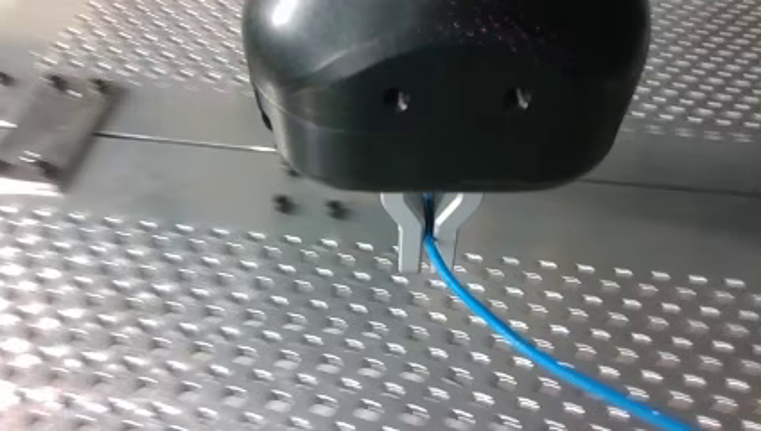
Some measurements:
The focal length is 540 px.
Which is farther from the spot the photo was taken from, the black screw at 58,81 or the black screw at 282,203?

The black screw at 58,81 is deeper.

